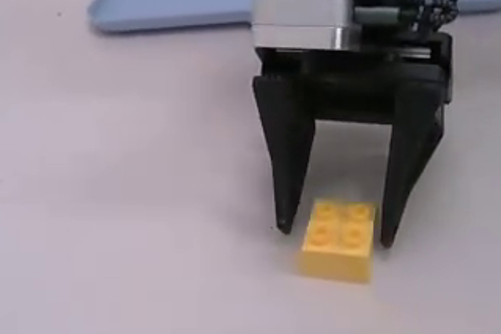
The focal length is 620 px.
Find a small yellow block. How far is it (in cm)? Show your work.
Location: (341, 227)
Endpoints: (334, 278), (338, 203)
Size in pixels = sqrt((338 - 334)**2 + (278 - 203)**2) = 75 px
Physical size ~ 3.7 cm
Depth = focal length * physical size / size in pixels = 620 * 3.7 / 75 = 30.6 cm
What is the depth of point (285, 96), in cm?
30.6
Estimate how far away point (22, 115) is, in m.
0.44
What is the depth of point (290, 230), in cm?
32.6
